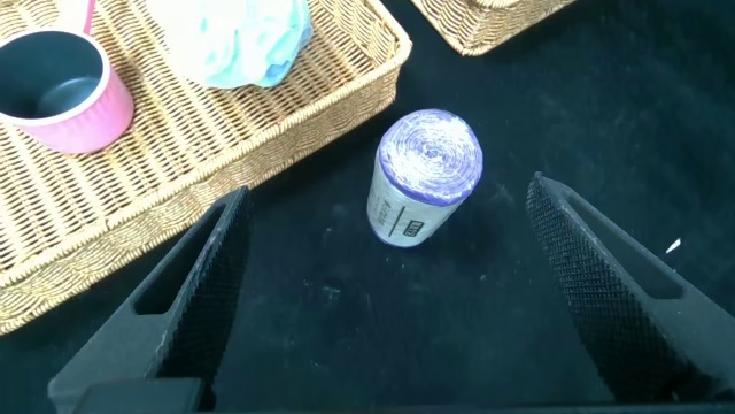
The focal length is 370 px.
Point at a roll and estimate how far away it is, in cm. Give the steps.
Position in the image: (427, 173)
Edges: (381, 141), (454, 210)
Size in pixels = √((454 - 381)² + (210 - 141)²) = 100 px
Real size ≈ 6.1 cm
Depth = focal length · real size / size in pixels = 370 · 6.1 / 100 = 22.6 cm
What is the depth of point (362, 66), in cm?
37.4
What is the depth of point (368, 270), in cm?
31.1
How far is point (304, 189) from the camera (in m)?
0.330
